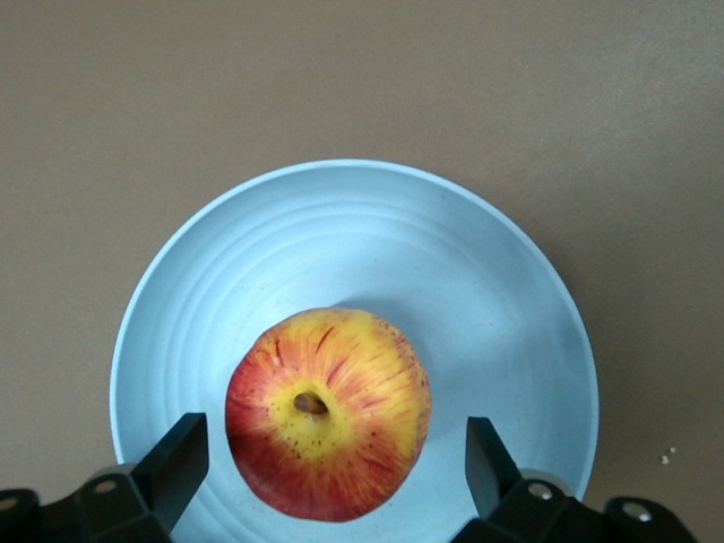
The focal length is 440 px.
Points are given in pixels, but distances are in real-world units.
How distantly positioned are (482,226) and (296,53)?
12.0 cm

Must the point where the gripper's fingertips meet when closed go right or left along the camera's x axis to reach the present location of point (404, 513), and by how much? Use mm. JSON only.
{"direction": "right", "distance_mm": 28}

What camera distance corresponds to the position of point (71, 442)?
0.217 meters

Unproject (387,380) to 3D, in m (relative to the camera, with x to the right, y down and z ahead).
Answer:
(0.007, 0.033, 0.141)

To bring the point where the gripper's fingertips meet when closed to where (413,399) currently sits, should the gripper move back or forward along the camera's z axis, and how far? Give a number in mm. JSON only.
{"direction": "back", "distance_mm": 20}

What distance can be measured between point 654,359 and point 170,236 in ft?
0.754

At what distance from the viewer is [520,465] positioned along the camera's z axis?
0.185 metres

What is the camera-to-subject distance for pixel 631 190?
0.192 meters

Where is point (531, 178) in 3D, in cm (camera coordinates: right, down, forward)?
(7.4, -4.4, 19.6)

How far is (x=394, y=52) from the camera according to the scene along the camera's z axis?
0.202 m

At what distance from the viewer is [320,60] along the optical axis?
0.205 meters

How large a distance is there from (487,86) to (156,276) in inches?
6.61

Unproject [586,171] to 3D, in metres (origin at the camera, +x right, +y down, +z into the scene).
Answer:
(0.098, -0.047, 0.194)

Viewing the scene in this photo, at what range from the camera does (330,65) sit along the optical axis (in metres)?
0.204

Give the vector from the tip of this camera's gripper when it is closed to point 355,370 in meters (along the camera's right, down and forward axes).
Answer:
(0.007, -0.032, -0.023)

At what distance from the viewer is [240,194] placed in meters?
0.180

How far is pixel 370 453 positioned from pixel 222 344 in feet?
0.318

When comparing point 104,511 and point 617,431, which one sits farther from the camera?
point 617,431

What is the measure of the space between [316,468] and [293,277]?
0.286 feet

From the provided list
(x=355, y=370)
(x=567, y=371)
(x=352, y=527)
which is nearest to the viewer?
(x=355, y=370)

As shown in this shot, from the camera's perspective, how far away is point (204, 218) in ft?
0.595

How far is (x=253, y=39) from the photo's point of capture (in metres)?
0.207

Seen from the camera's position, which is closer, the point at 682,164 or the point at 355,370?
the point at 355,370

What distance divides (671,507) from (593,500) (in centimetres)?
3.3

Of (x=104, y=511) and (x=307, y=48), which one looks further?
(x=307, y=48)

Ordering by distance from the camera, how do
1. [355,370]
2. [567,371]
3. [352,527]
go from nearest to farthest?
[355,370]
[567,371]
[352,527]

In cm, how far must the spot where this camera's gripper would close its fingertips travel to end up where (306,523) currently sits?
6.4
